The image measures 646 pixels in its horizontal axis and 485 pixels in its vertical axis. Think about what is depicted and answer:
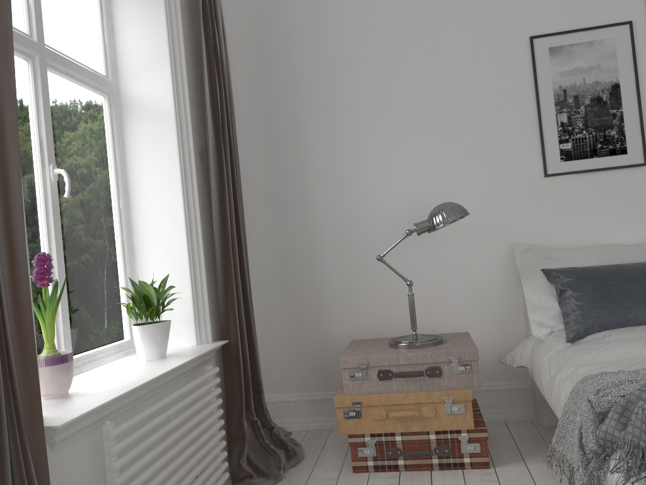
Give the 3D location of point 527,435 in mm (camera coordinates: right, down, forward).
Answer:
(1074, 1014, 2943)

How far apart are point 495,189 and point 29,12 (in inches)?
96.9

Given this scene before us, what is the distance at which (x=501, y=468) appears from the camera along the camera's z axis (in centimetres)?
255

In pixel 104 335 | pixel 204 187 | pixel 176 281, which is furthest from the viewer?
pixel 204 187

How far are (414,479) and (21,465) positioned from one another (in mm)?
1758

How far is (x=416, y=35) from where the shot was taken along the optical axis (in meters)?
3.32

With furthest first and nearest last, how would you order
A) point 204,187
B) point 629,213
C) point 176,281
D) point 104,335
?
point 629,213
point 204,187
point 176,281
point 104,335

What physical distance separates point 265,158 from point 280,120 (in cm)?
25

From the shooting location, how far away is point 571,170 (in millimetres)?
3168

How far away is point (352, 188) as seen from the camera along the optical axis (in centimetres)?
339

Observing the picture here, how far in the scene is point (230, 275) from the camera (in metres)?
2.80

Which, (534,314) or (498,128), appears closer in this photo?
(534,314)

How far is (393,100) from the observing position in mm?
3345

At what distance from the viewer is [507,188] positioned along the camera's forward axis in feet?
10.6

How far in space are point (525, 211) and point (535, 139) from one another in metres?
0.42

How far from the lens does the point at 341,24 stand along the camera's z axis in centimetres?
340

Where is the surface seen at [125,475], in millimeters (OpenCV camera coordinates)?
(-600, 710, 1703)

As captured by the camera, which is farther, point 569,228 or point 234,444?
point 569,228

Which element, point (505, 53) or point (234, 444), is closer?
point (234, 444)

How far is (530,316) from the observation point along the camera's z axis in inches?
110

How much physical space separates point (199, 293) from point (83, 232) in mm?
606

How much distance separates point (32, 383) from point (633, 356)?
213 cm

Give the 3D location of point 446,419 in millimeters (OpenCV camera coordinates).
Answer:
(574, 817, 2591)
